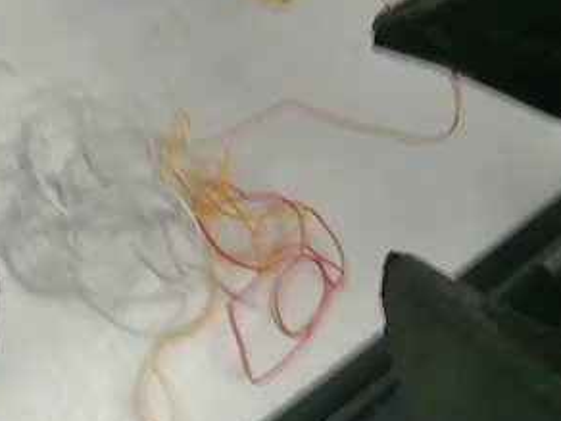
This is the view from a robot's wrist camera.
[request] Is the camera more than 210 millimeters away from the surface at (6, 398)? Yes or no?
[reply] Yes.
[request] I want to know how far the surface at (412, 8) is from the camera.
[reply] ~286 millimeters.
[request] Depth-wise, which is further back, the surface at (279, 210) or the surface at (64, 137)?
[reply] The surface at (279, 210).
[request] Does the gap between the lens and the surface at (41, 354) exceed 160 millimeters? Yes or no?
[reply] Yes.
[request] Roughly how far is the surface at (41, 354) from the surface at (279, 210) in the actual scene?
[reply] ~162 millimeters.
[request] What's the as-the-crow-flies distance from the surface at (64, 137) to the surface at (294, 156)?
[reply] ~145 millimeters.
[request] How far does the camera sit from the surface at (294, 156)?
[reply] ~464 millimeters.
